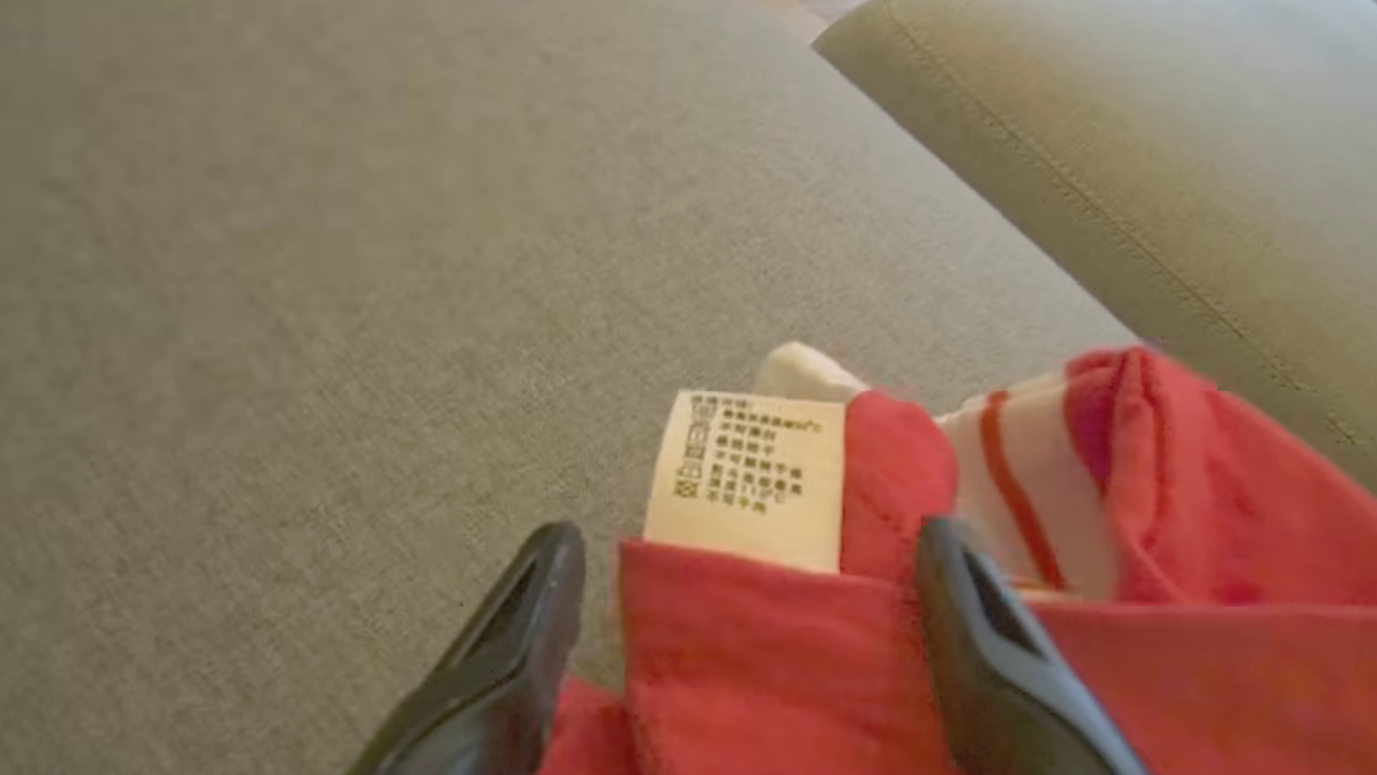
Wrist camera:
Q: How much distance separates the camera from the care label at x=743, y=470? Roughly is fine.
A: about 11 cm
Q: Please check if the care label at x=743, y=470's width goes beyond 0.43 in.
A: yes
